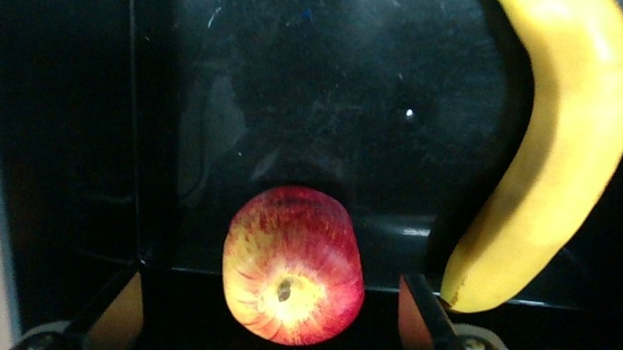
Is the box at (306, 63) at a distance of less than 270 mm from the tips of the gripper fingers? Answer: Yes.
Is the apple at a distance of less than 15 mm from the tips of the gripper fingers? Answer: No.
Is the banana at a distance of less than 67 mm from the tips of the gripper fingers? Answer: No.
